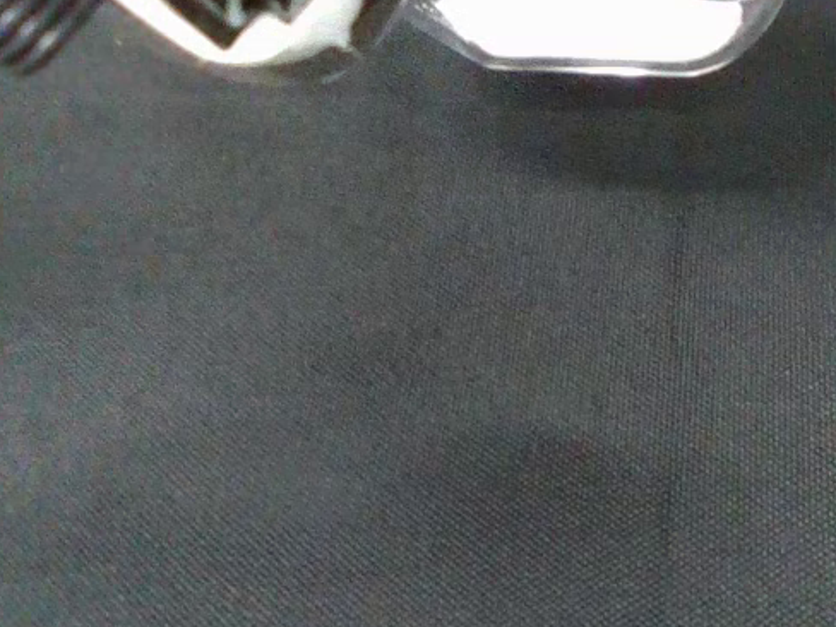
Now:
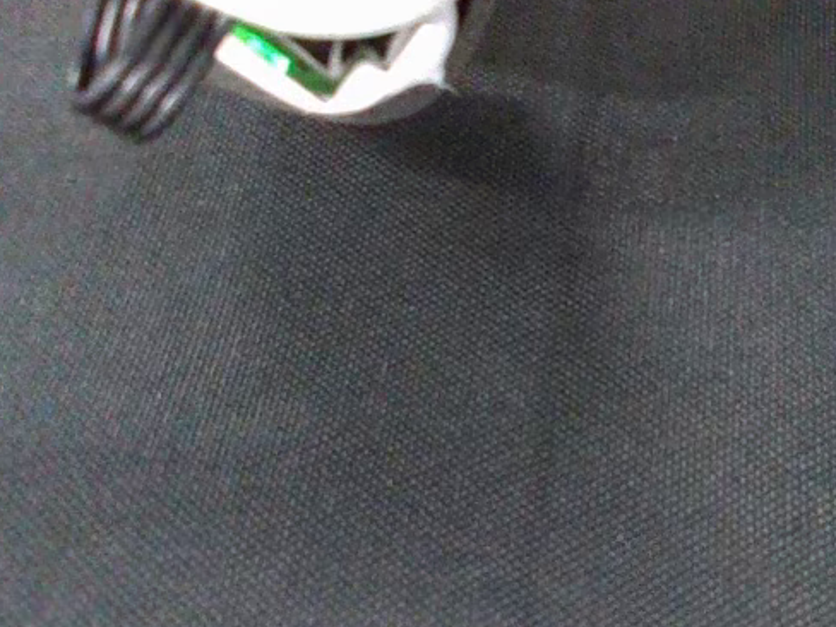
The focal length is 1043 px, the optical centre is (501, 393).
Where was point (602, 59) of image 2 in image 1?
[689, 175]
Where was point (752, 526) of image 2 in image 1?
[833, 562]
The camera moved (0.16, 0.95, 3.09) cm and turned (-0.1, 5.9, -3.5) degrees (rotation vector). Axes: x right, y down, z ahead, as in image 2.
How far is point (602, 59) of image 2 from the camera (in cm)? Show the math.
Match in image 1: (689, 175)
Lens distortion: small
Without the rotation = (689, 175) rotated by (0.1, -5.9, 3.5) degrees = (593, 185)
Parallax in y = 185 - 59 = 126 px
Pixels from centre = 185 - 393 = -208 px
Depth = (focal length * move down - pixels from centre * move ahead) / parallax = (1043 * 0.95 - (-208) * 3.09) / 126 = (990.85 - (-642.72)) / 126 = 1633.57 / 126 = 13.0 cm
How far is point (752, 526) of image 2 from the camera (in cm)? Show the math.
Match in image 1: (833, 562)
Lens distortion: small
Without the rotation = (833, 562) rotated by (0.1, -5.9, 3.5) degrees = (708, 572)
Parallax in y = 572 - 526 = 46 px
Pixels from centre = 572 - 393 = 179 px
Depth = (focal length * move down - pixels from centre * move ahead) / parallax = (1043 * 0.95 - 179 * 3.09) / 46 = (990.85 - 553.11) / 46 = 437.74 / 46 = 9.5 cm
